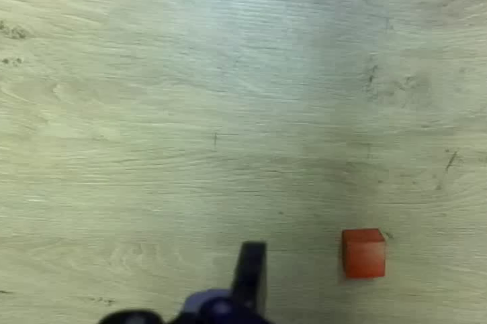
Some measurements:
object width the orange block seen at (362,239) = 4.3 cm
